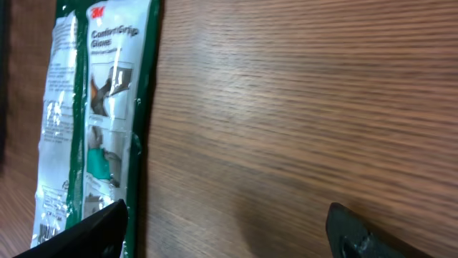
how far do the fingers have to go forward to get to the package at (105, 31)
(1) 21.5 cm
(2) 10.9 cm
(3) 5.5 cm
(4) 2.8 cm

2

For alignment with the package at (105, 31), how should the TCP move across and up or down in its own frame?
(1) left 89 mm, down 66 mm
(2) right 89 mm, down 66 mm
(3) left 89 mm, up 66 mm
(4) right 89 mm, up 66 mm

3

